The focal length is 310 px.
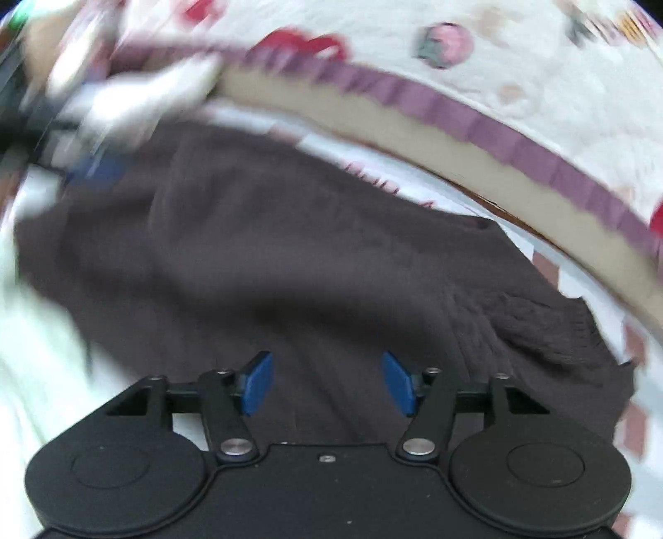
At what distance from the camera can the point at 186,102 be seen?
463 mm

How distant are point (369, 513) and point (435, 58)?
44.1 centimetres

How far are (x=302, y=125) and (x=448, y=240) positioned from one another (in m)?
0.352

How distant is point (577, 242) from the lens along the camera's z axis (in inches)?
13.15

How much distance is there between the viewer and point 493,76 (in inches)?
10.80

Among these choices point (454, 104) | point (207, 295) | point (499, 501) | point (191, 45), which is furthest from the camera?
point (191, 45)

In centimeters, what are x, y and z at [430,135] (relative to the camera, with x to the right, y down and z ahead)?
(14.6, -21.0, 38.6)

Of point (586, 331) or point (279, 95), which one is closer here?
point (586, 331)

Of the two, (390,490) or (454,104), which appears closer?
(390,490)

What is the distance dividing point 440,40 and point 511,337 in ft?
1.179

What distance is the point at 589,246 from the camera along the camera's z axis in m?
0.326

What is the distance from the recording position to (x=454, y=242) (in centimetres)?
27.4

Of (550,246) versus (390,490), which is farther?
(550,246)

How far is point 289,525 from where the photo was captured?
3.7 cm

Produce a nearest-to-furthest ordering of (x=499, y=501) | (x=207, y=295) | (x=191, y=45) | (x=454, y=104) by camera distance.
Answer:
(x=499, y=501) < (x=207, y=295) < (x=454, y=104) < (x=191, y=45)

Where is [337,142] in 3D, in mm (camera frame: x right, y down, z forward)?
(15, -226, 457)

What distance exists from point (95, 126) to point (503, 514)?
1.962 feet

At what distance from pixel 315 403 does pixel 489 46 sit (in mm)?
423

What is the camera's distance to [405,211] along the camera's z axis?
11.29 inches

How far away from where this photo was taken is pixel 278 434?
7.16 inches

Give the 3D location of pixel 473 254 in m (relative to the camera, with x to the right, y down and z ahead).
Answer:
(0.139, -0.027, 0.271)

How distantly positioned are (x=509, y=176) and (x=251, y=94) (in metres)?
0.474

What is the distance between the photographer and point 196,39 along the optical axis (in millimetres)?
454
